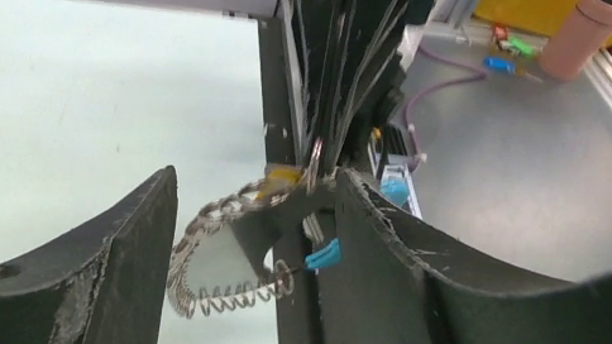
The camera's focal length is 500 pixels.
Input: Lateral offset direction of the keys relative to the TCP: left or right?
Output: right
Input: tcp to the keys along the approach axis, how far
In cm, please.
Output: 1.4
